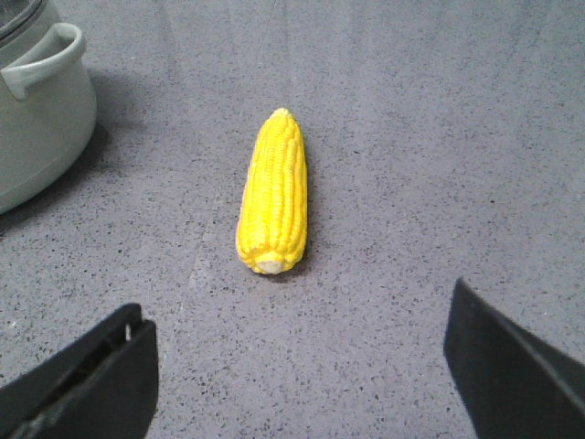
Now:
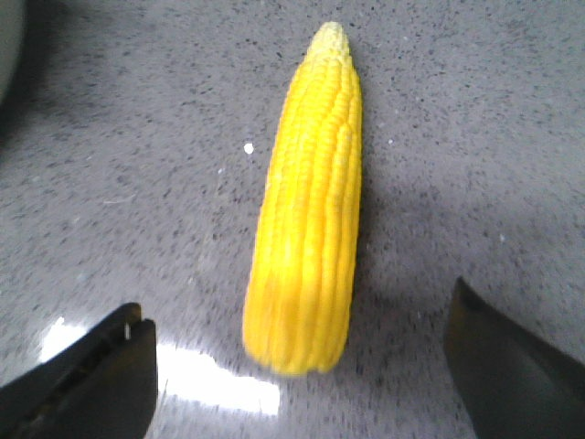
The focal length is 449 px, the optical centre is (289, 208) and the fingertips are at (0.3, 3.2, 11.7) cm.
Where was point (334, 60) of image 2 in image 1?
[283, 116]
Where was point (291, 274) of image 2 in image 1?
[265, 199]
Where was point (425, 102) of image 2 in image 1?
[344, 149]
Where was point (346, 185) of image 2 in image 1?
[296, 163]
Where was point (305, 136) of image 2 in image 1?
[269, 143]
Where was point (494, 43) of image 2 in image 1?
[381, 121]
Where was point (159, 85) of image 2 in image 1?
[177, 153]
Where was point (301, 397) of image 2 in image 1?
[280, 303]
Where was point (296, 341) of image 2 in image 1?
[271, 231]
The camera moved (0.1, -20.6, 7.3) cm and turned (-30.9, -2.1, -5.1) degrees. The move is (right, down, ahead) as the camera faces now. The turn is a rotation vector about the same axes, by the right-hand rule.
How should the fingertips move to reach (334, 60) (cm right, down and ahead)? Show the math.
In image 1: (283, 116)
Lens distortion: small
Corrected for the turn = (283, 116) rotated by (30.9, 2.1, 5.1) degrees = (325, -202)
Disparity in y = -202 − 60 = -262 px
Pixels from centre = -202 − 208 = -410 px
Depth = (focal length × move down − pixels from centre × move ahead) ÷ disparity = (449 × (-20.6) − (-410) × 7.3) ÷ (-262) = (-9249.4 − (-2993)) ÷ (-262) = -6256.4 ÷ (-262) = 23.9 cm
Right of the camera = (x − centre x) × depth ÷ focal length = (334 − 289) × 23.9 ÷ 449 = 2.4 cm
Down from the camera = (y − centre y) × depth ÷ focal length = (60 − 208) × 23.9 ÷ 449 = -7.9 cm
Offset = (right, down, depth) − fingertips = (2.4, -7.9, 23.9) − (0.3, 3.2, 11.7) = (2.1, -11.1, 12.2) cm
Would closing now pinch that exact spot? no
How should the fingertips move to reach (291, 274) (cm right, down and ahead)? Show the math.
In image 1: (265, 199)
Lens distortion: small
Corrected for the turn = (265, 199) rotated by (30.9, 2.1, 5.1) degrees = (292, -74)
Disparity in y = -74 − 274 = -348 px
Pixels from centre = -74 − 208 = -282 px
Depth = (focal length × move down − pixels from centre × move ahead) ÷ disparity = (449 × (-20.6) − (-282) × 7.3) ÷ (-348) = (-9249.4 − (-2058.6)) ÷ (-348) = -7190.8 ÷ (-348) = 20.7 cm
Right of the camera = (x − centre x) × depth ÷ focal length = (291 − 289) × 20.7 ÷ 449 = 0.1 cm
Down from the camera = (y − centre y) × depth ÷ focal length = (274 − 208) × 20.7 ÷ 449 = 3.0 cm
Offset = (right, down, depth) − fingertips = (0.1, 3.0, 20.7) − (0.3, 3.2, 11.7) = (-0.2, -0.2, 9.0) cm
Would closing now pinch that exact spot? no
